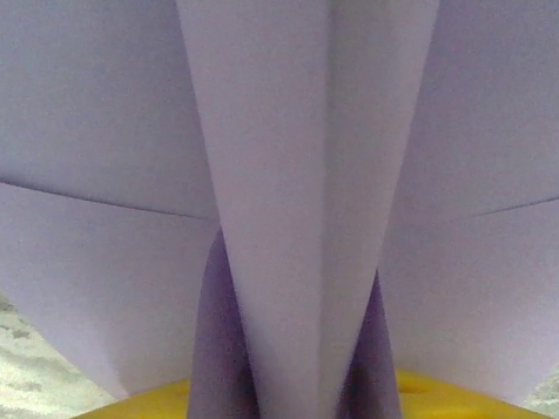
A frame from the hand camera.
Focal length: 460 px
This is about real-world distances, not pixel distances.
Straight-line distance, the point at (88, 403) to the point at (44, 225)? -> ~4 centimeters
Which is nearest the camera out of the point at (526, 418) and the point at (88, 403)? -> Looks like the point at (526, 418).
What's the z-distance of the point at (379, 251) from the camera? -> About 8 centimeters.
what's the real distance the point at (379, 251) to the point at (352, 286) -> It comes to 1 centimeter.
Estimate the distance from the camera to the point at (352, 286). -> It's roughly 7 centimeters from the lens.
